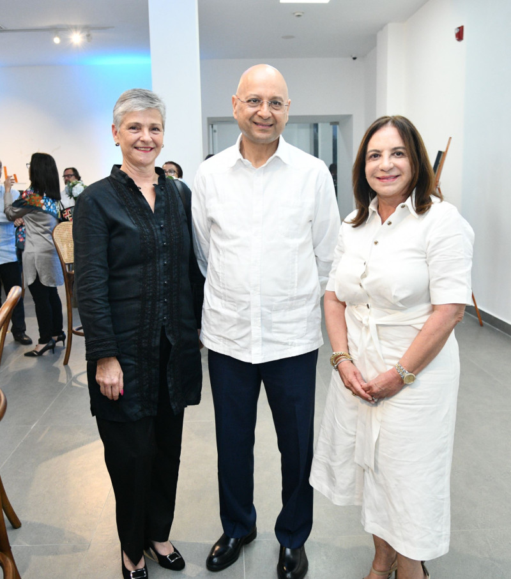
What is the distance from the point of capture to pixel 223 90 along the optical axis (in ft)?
32.0

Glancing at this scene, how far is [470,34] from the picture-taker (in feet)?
18.0

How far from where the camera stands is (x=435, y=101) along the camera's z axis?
6.61 metres

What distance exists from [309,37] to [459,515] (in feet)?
26.0

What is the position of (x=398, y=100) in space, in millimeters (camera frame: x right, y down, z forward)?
(2159, -2860, 8055)

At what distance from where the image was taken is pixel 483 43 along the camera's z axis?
16.9ft

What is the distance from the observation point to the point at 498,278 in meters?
5.08

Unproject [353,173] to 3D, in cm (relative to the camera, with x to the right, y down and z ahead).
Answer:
(30, -36, 165)

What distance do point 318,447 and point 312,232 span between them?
0.73 meters

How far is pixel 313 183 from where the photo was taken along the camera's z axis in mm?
1761

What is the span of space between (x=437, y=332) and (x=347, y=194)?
9.80m

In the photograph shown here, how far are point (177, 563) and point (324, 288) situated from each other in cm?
114

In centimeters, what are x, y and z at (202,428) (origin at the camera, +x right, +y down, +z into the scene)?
(-31, 81, 310)

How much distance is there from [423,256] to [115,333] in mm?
946

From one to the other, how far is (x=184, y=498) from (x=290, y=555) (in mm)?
661

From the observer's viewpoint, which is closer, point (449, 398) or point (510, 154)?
point (449, 398)

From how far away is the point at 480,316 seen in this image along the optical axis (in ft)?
17.1

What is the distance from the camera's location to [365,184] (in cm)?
166

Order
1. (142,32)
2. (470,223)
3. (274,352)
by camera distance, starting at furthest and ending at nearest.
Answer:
(142,32) > (470,223) > (274,352)

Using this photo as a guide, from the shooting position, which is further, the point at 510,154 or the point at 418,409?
the point at 510,154

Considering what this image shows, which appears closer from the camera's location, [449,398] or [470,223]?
[449,398]

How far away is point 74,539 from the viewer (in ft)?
6.95

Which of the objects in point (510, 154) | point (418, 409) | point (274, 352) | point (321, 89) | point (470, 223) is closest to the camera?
point (418, 409)
